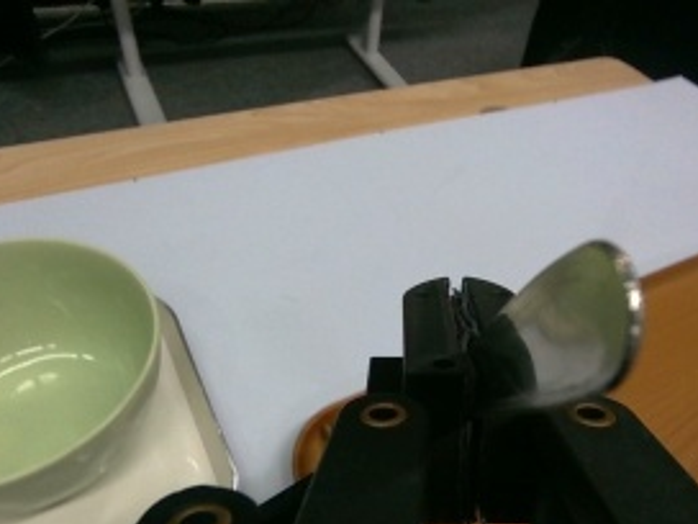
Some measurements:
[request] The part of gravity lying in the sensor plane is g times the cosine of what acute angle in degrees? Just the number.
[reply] 44
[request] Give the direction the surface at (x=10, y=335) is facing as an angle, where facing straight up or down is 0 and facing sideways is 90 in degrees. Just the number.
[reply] 59
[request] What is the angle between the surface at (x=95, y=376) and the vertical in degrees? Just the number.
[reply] 82
